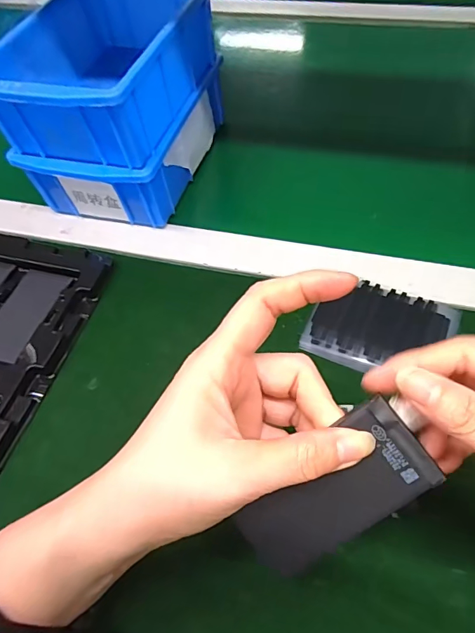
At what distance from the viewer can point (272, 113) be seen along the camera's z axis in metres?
0.492

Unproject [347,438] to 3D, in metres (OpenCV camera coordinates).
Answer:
(0.045, 0.050, 0.168)

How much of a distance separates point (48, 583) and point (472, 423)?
17.6cm

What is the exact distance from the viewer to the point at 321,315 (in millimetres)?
320

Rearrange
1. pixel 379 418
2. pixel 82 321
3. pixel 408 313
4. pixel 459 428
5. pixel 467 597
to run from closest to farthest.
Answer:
1. pixel 459 428
2. pixel 379 418
3. pixel 467 597
4. pixel 408 313
5. pixel 82 321

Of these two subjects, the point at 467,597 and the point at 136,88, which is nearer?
the point at 467,597

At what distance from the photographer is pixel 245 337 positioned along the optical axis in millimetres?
181

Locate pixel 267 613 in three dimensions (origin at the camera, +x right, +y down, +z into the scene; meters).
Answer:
(0.017, 0.166, 0.224)

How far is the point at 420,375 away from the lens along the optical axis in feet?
0.531

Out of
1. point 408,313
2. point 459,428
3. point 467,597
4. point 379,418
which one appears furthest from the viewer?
point 408,313

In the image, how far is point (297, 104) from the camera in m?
0.490

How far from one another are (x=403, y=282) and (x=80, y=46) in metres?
0.390

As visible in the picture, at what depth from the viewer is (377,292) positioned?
330mm

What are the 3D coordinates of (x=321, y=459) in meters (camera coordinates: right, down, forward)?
(0.033, 0.057, 0.162)

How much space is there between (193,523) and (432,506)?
0.530 ft

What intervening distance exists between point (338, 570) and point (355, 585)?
0.037 feet

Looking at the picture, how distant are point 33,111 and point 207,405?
29.8cm

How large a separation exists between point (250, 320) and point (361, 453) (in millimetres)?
72

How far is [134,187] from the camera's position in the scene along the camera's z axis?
37.6cm

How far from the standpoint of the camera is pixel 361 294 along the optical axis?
33.0 cm

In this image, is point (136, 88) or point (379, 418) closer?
point (379, 418)

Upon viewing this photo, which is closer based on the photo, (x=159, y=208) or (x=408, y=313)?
(x=408, y=313)

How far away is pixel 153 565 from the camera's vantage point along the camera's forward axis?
243 mm
